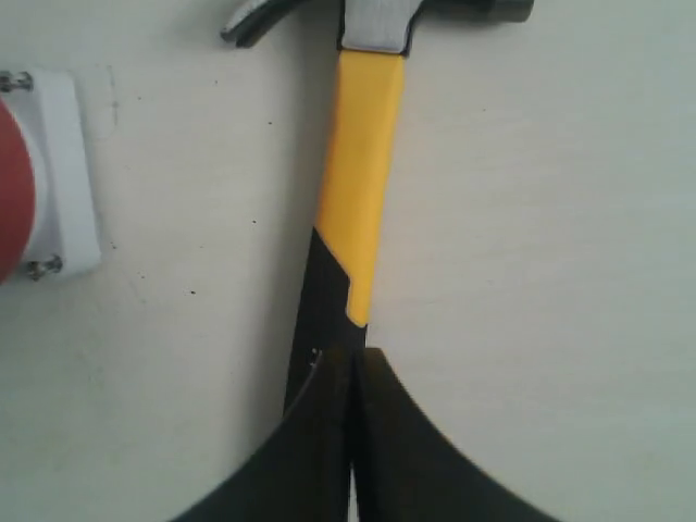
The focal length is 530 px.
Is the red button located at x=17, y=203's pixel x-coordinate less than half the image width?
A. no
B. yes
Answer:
B
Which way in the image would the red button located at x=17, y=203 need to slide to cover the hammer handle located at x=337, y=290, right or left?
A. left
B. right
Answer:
B
